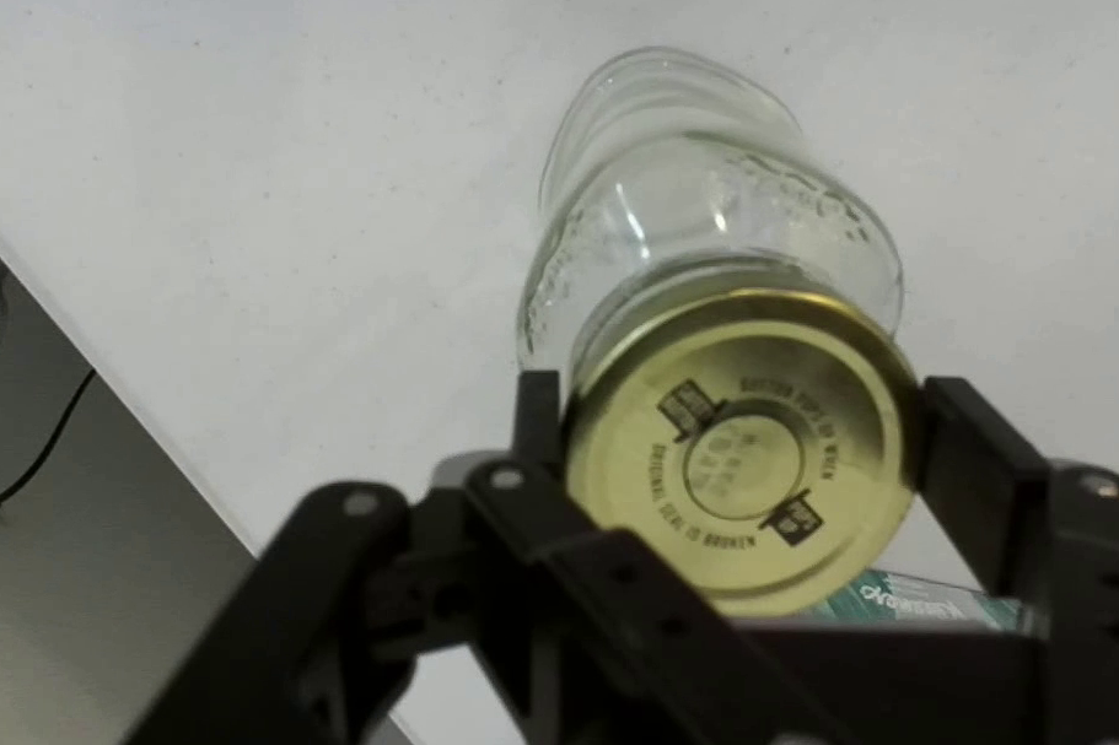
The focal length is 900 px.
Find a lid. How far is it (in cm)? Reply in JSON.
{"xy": [744, 421], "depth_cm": 15.5}
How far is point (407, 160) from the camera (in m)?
0.328
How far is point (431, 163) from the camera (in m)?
0.328
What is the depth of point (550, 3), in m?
0.303
